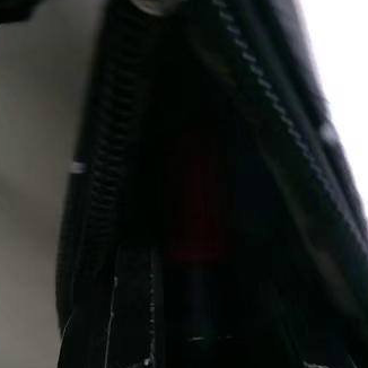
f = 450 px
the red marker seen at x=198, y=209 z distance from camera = 0.076 meters
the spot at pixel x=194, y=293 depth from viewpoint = 0.073 meters
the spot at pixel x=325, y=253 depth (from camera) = 0.064 meters
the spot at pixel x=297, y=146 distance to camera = 0.061 meters
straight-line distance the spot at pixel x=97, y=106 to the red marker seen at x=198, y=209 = 0.024 meters
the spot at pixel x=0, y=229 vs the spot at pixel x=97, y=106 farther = the spot at pixel x=0, y=229
